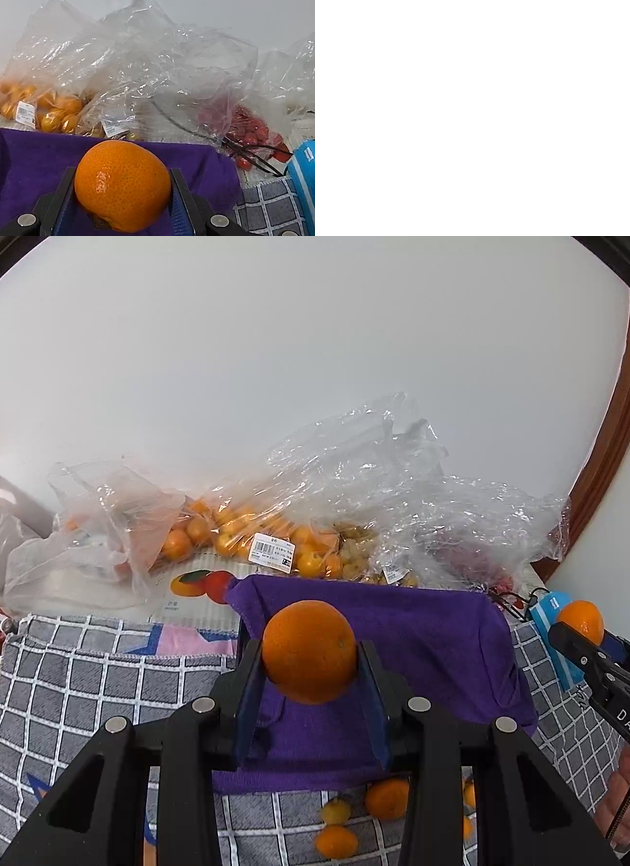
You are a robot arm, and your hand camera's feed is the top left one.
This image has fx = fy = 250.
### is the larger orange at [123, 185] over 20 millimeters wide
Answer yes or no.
Yes

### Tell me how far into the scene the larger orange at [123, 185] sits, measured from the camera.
3.6 inches

